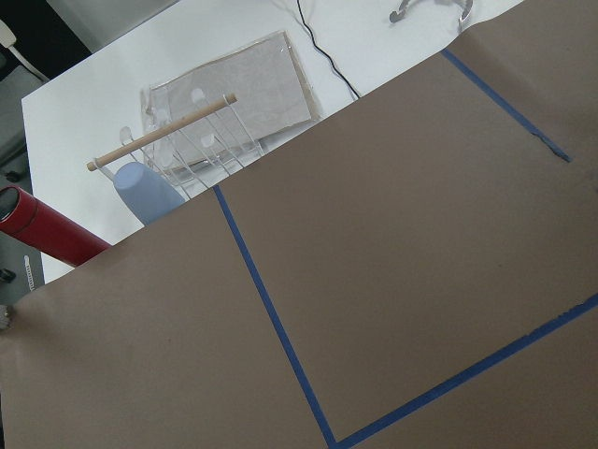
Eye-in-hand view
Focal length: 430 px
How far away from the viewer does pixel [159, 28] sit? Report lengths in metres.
1.084 m
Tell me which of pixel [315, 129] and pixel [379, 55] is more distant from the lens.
pixel [379, 55]
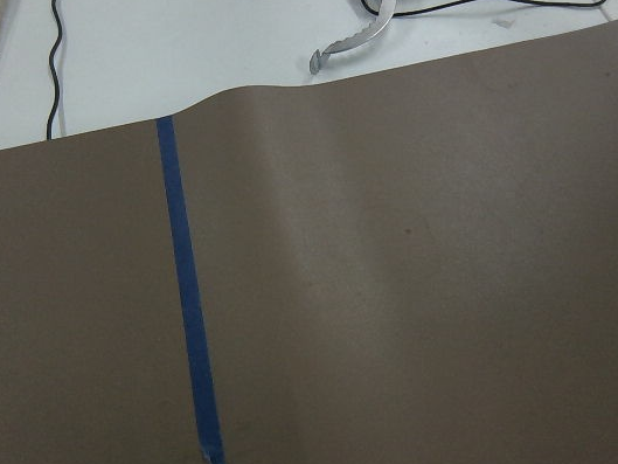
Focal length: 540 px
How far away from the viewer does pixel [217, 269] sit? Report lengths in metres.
0.288 m
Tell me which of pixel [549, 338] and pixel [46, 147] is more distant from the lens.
pixel [46, 147]
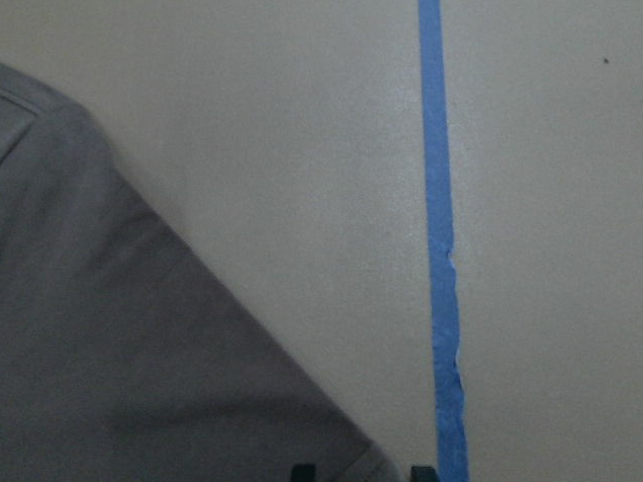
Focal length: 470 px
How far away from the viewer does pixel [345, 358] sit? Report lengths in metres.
0.172 m
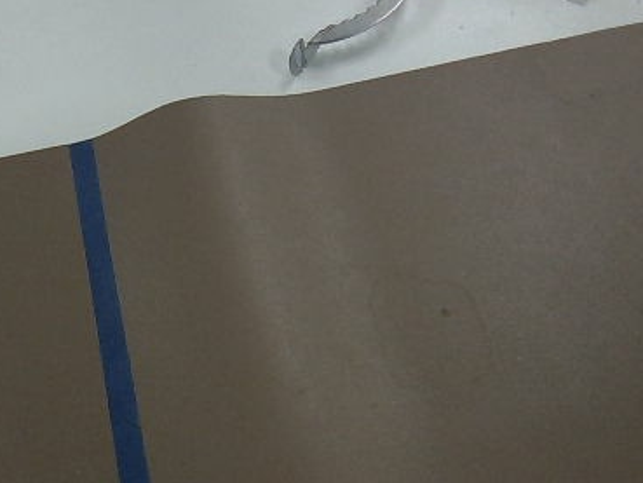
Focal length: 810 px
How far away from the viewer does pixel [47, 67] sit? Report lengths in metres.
0.509 m
